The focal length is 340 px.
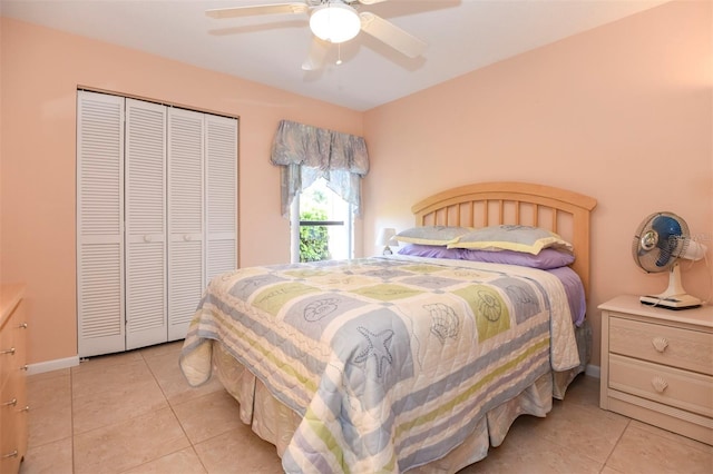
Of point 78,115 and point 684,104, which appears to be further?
point 78,115

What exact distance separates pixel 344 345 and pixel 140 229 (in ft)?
8.42

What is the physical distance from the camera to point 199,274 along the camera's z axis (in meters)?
3.22

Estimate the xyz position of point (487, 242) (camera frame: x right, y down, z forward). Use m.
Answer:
(0.97, 0.04, 2.52)

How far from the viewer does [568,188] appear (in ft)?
8.57

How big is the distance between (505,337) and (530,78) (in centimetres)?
229

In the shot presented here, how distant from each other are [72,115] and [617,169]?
401 cm

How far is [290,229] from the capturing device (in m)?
3.80

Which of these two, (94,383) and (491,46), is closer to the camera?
(94,383)

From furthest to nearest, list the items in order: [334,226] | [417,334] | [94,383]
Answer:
1. [334,226]
2. [94,383]
3. [417,334]

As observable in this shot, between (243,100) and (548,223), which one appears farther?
(243,100)

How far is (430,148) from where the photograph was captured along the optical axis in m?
3.61

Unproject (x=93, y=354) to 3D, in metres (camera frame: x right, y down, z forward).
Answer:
(-2.09, 0.93, 2.69)

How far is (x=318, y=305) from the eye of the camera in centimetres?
137

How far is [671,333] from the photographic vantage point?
1.75 metres

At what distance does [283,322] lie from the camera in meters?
1.40

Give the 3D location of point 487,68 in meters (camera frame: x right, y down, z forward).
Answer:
(1.19, -1.53, 3.08)

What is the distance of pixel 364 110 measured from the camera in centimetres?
433

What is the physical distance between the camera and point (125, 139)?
2.79 m

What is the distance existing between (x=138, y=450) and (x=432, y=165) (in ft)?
10.6

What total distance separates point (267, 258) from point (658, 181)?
3.29 metres

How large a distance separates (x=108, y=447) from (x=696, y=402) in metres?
2.90

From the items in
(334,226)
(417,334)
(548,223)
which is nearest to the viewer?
(417,334)
